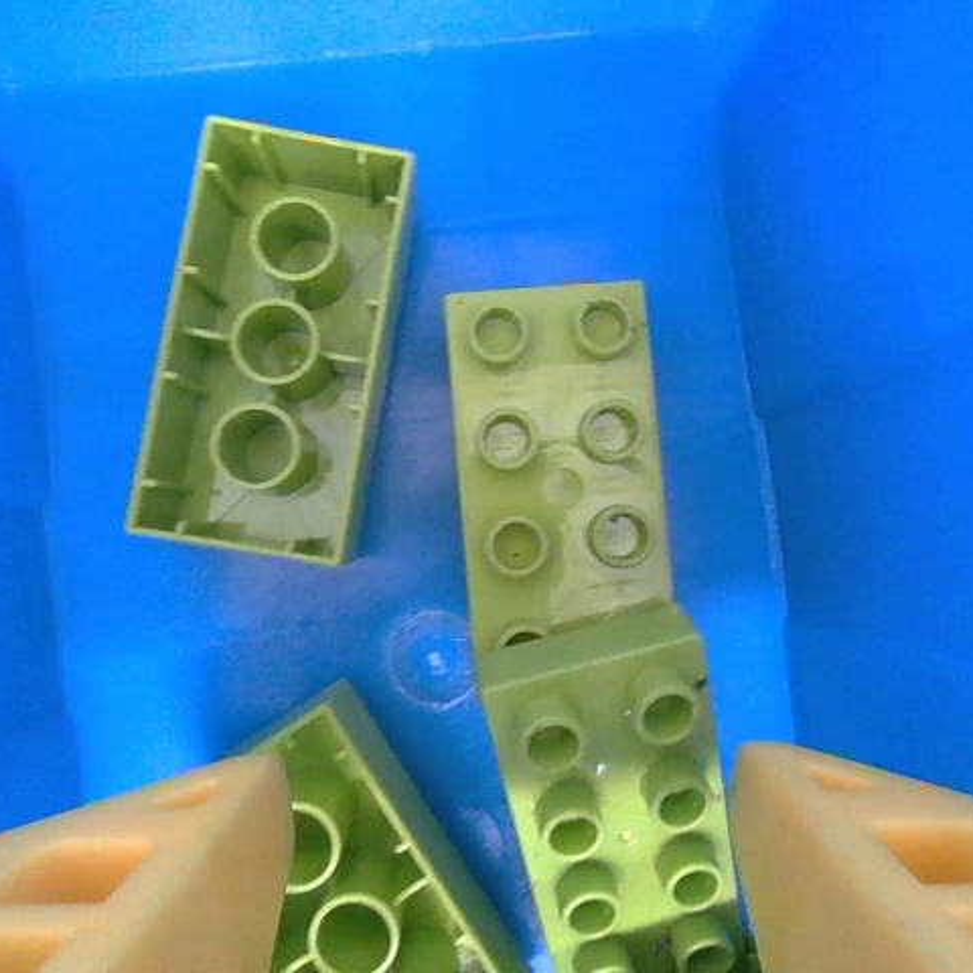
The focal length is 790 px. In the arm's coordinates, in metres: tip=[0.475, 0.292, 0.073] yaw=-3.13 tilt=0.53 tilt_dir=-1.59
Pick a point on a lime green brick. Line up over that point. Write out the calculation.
Lime green brick: pixel (384, 896)
Where the gripper would land: (507, 752)
Gap right in the picture ≈ -0.018 m
Gap up in the picture ≈ -0.021 m
Picture right, in the arm's axes = (cos(yaw), sin(yaw)) = (cos(-3.13), sin(-3.13)) = (-1.000, -0.012)
Picture up, in the arm's axes = (-sin(yaw), cos(yaw)) = (0.012, -1.000)
Move = gap right · picture right + gap up · picture up = -0.018 · (-1.000, -0.012) + (-0.021) · (0.012, -1.000) = (0.018, 0.021) m
New position = tip + move = (0.475, 0.292) + (0.018, 0.021) = (0.493, 0.313) m
Length of the move = √(0.018² + 0.021²) = 0.028 m
Lined up before the move (within 0.02 m)? 0.028 ≥ 0.02, so no
